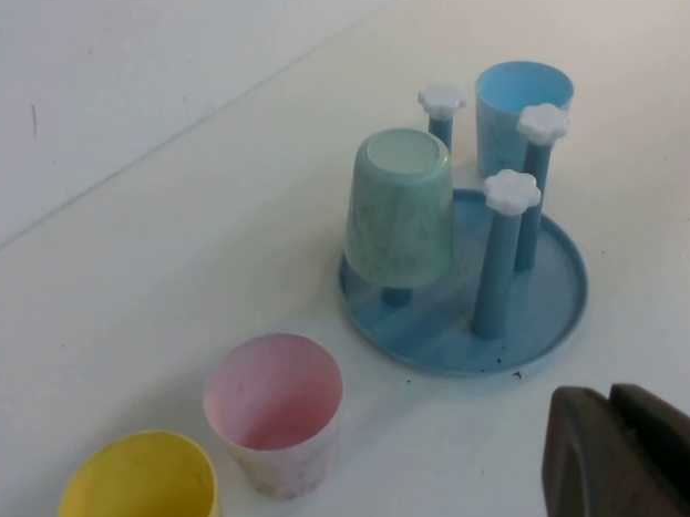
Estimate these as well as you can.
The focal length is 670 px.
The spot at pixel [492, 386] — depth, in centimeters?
45.5 cm
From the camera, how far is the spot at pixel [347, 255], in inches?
17.6 in
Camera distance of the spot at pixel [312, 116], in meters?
0.674 m
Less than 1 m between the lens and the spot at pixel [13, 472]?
yes
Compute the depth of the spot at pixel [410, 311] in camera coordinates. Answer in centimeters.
49.9 cm
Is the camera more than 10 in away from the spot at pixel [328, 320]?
yes
